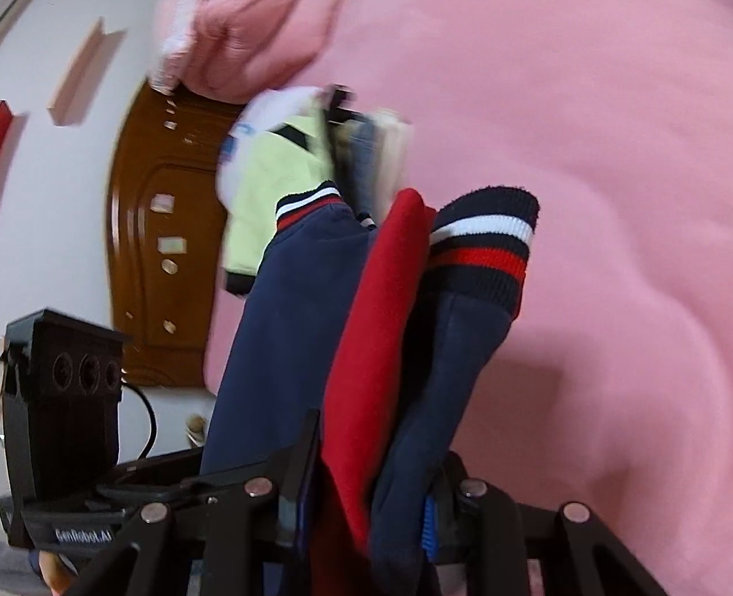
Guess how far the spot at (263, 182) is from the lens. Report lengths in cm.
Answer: It's about 55.9 cm away.
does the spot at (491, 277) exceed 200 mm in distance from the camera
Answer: Nope
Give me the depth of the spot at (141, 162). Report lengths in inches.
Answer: The camera is 37.2 in from the spot at (141, 162).
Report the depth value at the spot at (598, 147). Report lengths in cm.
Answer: The depth is 27.4 cm.
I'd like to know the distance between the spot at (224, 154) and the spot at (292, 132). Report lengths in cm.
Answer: That's roughly 46.9 cm.
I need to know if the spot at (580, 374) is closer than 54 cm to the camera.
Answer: Yep
